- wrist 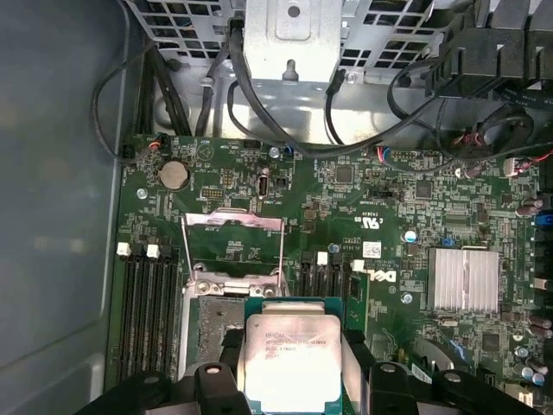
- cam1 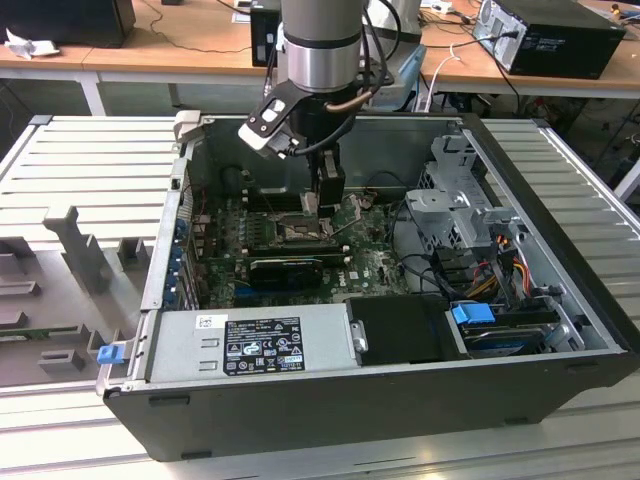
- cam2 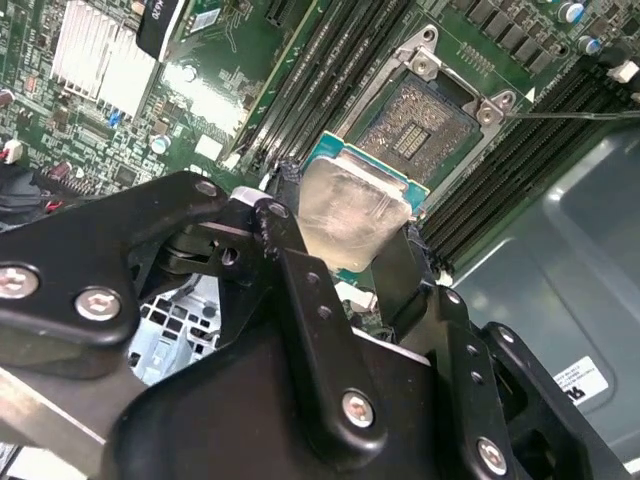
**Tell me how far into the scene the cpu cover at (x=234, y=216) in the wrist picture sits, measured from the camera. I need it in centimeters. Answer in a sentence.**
I'd say 24 cm.

